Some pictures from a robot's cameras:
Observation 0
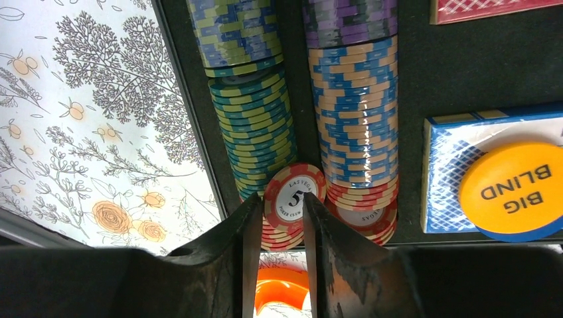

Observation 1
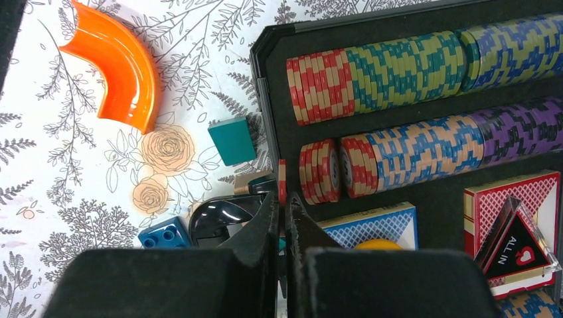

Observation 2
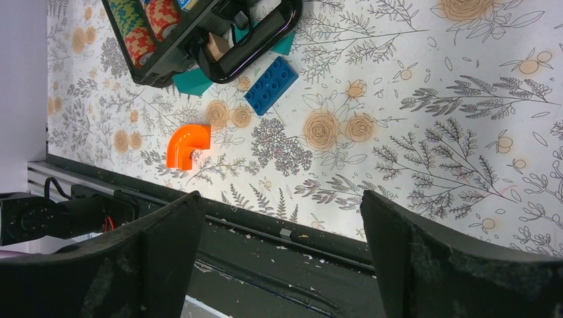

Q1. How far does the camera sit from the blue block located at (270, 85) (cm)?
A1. about 32.3 cm

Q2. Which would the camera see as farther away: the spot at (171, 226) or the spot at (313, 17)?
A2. the spot at (313, 17)

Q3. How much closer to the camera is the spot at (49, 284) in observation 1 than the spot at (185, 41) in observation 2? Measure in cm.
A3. 9.5 cm

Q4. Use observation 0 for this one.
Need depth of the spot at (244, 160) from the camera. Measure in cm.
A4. about 14.6 cm

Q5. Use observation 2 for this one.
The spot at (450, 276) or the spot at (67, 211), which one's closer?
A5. the spot at (450, 276)

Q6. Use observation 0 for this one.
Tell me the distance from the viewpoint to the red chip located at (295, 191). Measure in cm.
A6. about 14.8 cm

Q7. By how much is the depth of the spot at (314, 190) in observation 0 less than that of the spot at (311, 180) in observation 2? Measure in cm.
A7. 16.5 cm

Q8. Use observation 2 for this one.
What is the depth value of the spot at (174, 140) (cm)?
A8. about 39.3 cm

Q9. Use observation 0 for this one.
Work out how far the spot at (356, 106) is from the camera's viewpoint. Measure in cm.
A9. about 12.3 cm

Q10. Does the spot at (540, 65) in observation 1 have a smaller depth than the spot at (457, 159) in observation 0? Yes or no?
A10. no

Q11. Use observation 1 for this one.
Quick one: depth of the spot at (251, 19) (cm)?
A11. about 20.3 cm

